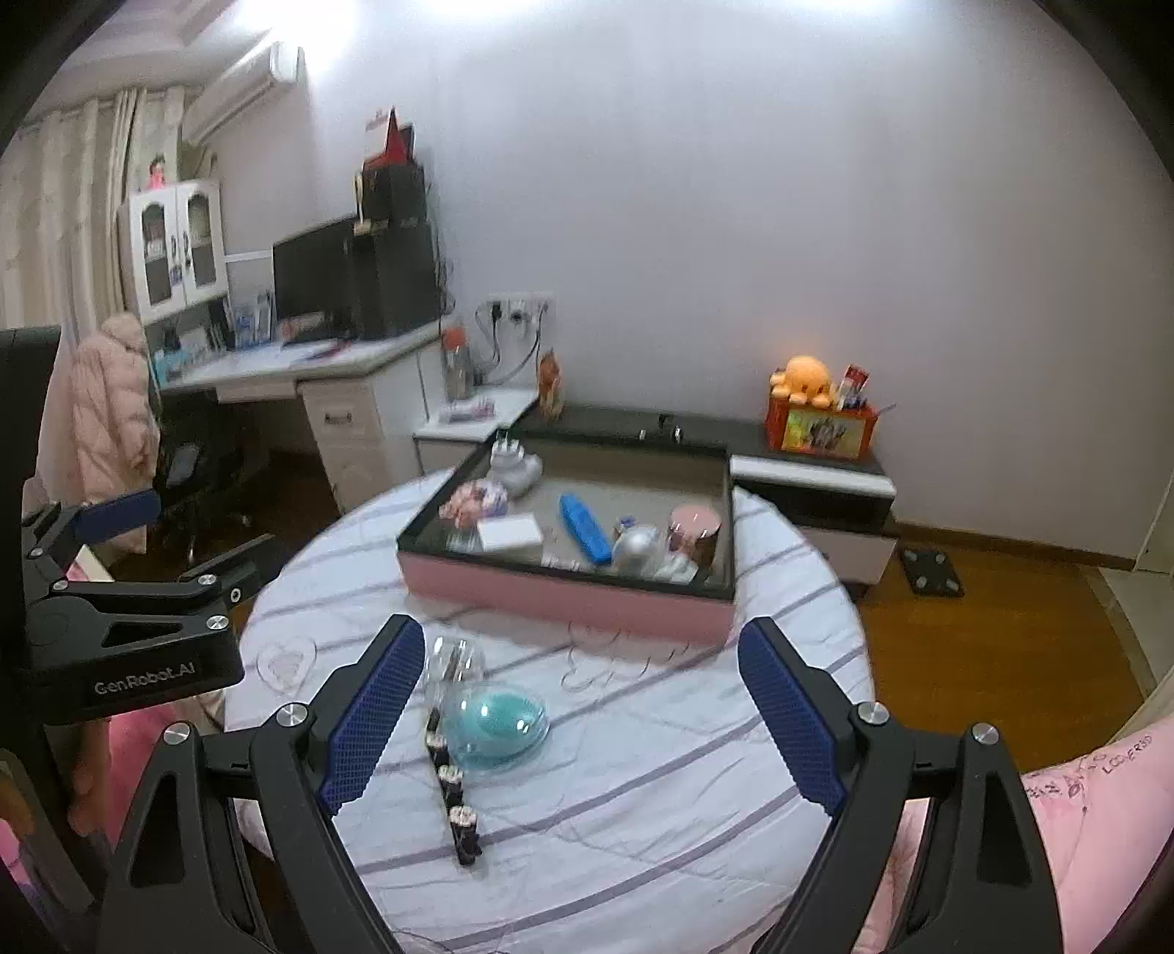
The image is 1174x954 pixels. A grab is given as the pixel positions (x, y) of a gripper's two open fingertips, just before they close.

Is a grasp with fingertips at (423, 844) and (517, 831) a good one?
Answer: Yes

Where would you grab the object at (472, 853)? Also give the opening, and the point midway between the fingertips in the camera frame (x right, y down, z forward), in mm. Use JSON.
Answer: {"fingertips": [[437, 838], [500, 834]], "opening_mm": 38, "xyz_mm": [-63, 190, 201]}

